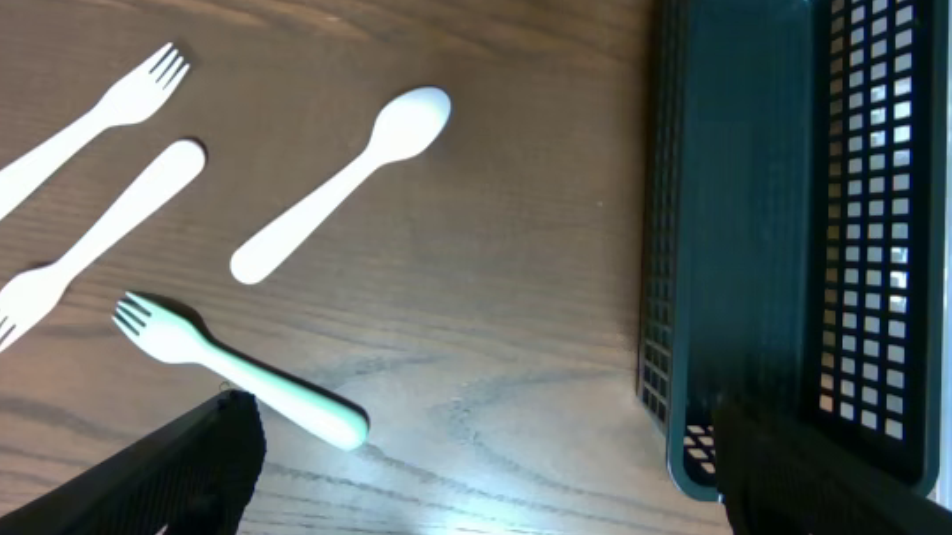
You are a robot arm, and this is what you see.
[request] A crop window starts centred on the image; to bring it closer to the black basket at 795,242, should it slide right or left?
(a) left
(b) right
[reply] (b) right
[request] Which side of the image centre is crowded by the black basket at 795,242, left or right?
(a) right
(b) left
[reply] (a) right
